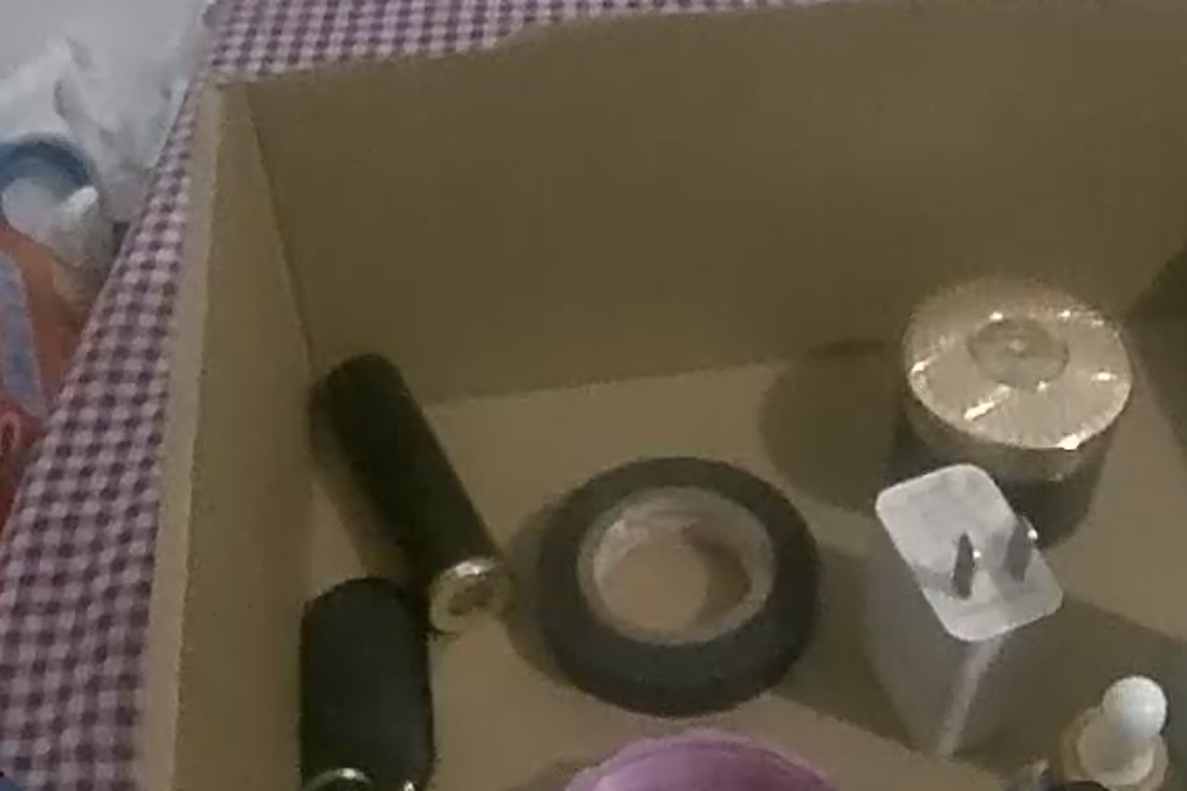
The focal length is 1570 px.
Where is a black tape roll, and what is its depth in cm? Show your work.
Pixel: (736, 654)
Edge pixels: (534, 588), (817, 588)
Size in pixels = 817 - 534 = 283 px
Actual size: about 6.4 cm
Distance from the camera = focal length * actual size / size in pixels = 1570 * 6.4 / 283 = 35.5 cm
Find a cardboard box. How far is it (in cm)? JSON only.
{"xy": [654, 232], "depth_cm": 38.3}
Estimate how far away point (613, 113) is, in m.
0.356
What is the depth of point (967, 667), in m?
0.306
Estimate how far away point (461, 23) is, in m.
0.541
